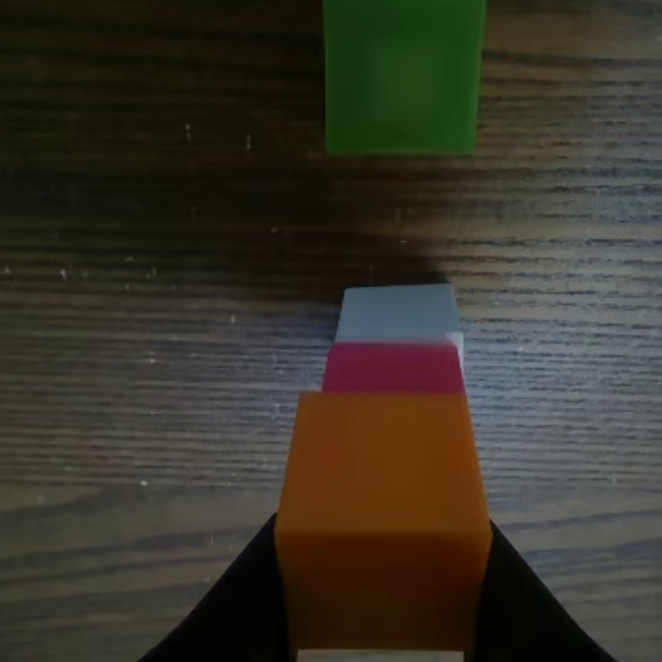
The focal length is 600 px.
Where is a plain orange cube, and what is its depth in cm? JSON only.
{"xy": [383, 534], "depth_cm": 7.7}
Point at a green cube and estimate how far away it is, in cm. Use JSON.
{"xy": [405, 45], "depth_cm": 9.6}
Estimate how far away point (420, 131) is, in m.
0.102
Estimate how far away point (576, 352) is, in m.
0.148
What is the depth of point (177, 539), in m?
0.179
